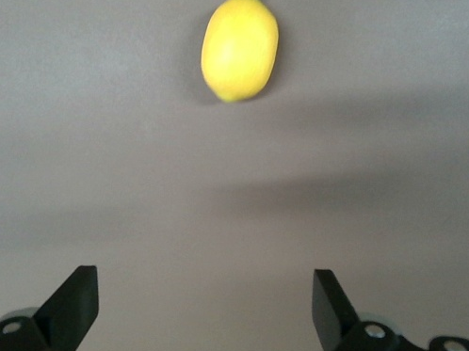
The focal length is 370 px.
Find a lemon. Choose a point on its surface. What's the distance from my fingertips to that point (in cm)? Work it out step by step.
Where the fingertips would meet: at (206, 286), depth ~ 16.4 cm
Lemon: at (240, 49), depth ~ 27.3 cm
Ahead = object depth - fingertip depth = 27.3 - 16.4 = 10.9 cm
Right of the fingertips ~ 1.9 cm
Down from the fingertips ~ -13.7 cm
Distance = sqrt(ahead**2 + right**2 + down**2) = sqrt(10.9**2 + 1.9**2 + (-13.7)**2) = 17.6 cm
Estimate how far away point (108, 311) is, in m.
0.388
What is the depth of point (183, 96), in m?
0.346
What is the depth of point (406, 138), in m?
0.350
